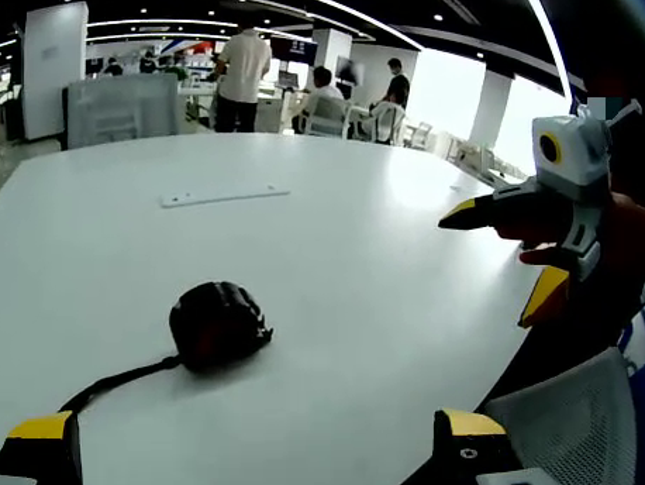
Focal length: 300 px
### At what distance from the camera does pixel (96, 477) appear?
Its depth is about 5.2 inches.

### Can you tell if pixel (27, 152) is closer to the camera than pixel (327, 27)? True or false?
true

### In terms of distance to the camera, which is greater: pixel (345, 357) or pixel (421, 37)?
Pixel (421, 37) lies farther out.

